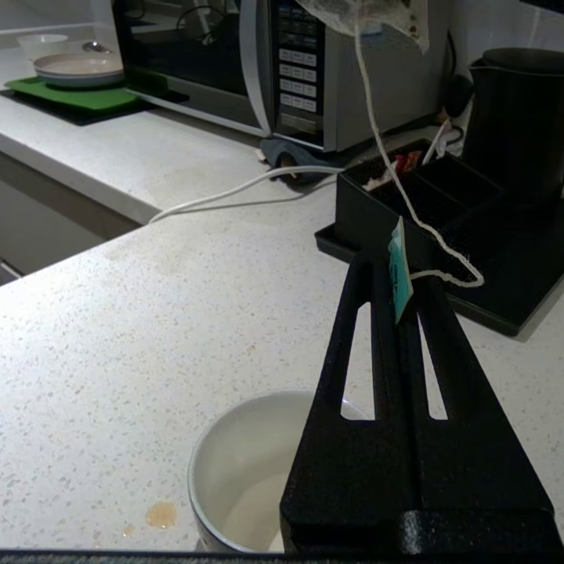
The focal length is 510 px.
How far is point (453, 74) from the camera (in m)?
0.91
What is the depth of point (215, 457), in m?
0.24
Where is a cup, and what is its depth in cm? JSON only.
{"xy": [32, 44], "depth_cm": 121.2}
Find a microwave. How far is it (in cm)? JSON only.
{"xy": [240, 63], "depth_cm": 74.2}
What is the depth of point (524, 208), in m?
0.61
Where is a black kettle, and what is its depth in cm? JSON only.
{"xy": [533, 81], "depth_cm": 52.7}
